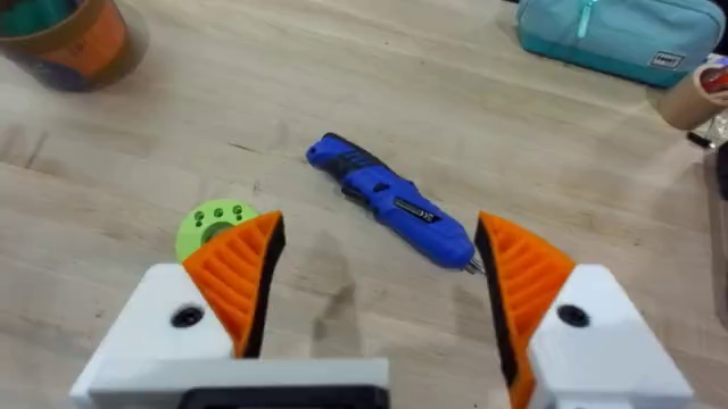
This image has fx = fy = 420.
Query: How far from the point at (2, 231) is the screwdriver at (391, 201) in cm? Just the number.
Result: 41
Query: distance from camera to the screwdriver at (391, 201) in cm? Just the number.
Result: 42
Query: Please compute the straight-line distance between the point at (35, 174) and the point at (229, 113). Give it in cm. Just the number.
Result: 22
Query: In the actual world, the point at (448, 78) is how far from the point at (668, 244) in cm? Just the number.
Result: 32
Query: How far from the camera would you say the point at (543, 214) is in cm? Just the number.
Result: 47
